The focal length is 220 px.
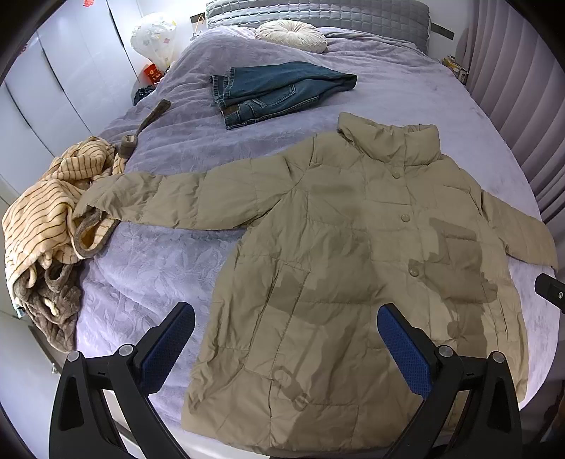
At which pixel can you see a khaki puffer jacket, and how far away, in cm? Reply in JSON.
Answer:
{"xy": [353, 265], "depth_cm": 28.7}

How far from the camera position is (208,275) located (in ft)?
0.880

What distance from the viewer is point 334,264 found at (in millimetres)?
288

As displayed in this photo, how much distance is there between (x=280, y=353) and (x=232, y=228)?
7.17 inches

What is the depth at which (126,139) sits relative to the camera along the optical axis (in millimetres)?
376

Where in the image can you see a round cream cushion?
[291, 35]

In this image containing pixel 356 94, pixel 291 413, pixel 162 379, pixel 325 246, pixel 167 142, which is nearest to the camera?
pixel 162 379

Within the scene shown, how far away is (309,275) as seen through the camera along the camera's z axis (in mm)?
279

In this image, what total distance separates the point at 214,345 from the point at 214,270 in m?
0.094

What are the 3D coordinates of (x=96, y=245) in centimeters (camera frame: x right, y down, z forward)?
(-29.5, 0.4, 25.6)

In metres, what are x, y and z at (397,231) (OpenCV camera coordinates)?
(0.182, -0.018, 0.319)

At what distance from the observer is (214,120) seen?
1.530 ft

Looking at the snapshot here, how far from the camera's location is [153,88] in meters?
1.110

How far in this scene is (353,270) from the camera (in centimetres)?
28.4

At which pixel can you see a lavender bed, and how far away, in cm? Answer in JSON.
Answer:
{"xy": [159, 254], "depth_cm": 26.5}

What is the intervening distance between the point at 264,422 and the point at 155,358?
188 mm

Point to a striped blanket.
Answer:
[46, 212]

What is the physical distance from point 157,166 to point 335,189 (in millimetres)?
326

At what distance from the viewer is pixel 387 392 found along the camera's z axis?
0.196 m

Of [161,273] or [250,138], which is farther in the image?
[250,138]

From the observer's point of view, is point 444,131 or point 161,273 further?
point 444,131
